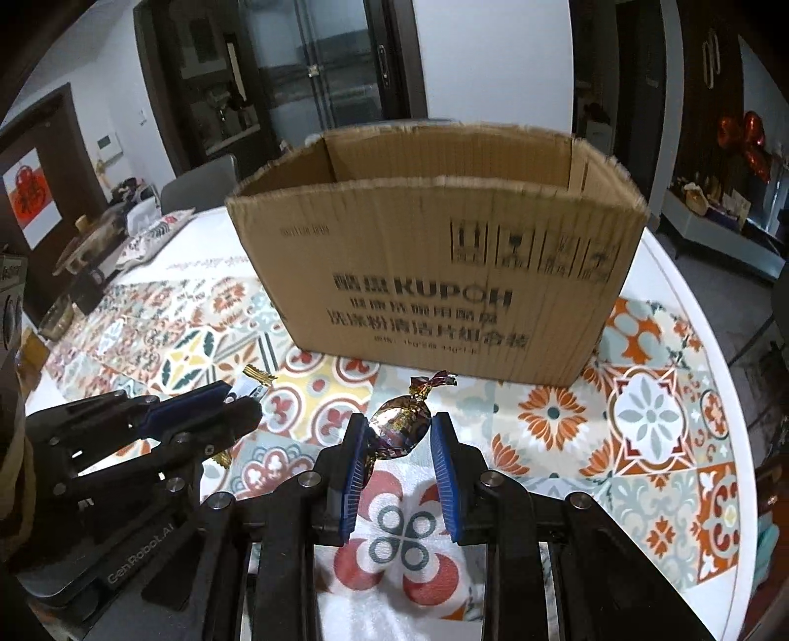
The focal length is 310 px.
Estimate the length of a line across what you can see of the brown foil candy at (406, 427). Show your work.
True size ≈ 2.1 cm
Edges: (383, 404), (420, 441)
Size in the image = √((420 − 383)² + (441 − 404)²) = 52 px
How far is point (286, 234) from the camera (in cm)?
15.7
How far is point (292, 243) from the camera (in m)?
0.162
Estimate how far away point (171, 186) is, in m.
0.678
